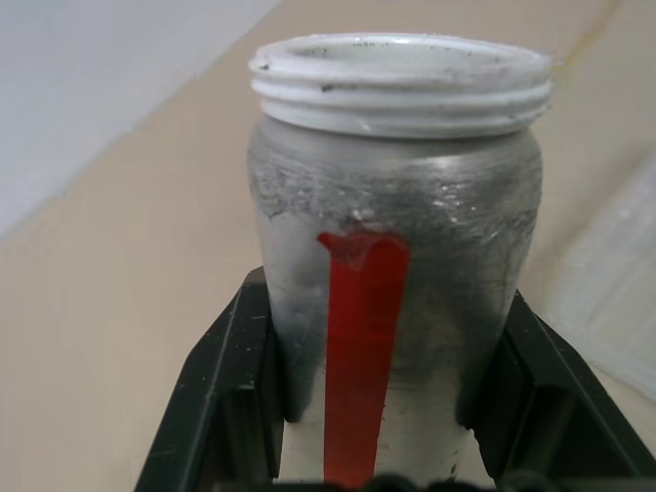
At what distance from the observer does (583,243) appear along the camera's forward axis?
17.7 centimetres

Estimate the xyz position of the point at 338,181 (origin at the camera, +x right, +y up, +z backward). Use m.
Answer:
(0.001, 0.009, -0.054)

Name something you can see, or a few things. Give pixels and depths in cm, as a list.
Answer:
- jar (395, 206): 5.4 cm

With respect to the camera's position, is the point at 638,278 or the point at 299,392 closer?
the point at 299,392

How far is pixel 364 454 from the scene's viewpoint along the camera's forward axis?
70 millimetres

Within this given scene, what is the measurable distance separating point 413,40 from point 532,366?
0.190 ft

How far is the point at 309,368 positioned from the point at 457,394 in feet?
0.082

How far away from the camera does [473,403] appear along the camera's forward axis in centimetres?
7.1

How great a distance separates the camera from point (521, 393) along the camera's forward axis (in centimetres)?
6.1

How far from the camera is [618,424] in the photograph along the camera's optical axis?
0.059 meters

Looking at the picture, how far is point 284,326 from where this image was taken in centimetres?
6.6

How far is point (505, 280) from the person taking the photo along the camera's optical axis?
5.9 cm

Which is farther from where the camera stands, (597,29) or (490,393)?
(597,29)

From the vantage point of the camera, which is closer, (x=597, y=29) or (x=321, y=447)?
(x=321, y=447)

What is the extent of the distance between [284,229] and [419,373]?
1.18 inches

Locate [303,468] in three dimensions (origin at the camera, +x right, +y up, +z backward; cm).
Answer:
(-0.5, -4.3, -7.8)

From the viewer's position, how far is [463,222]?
0.178 ft

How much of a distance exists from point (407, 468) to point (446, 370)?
24mm
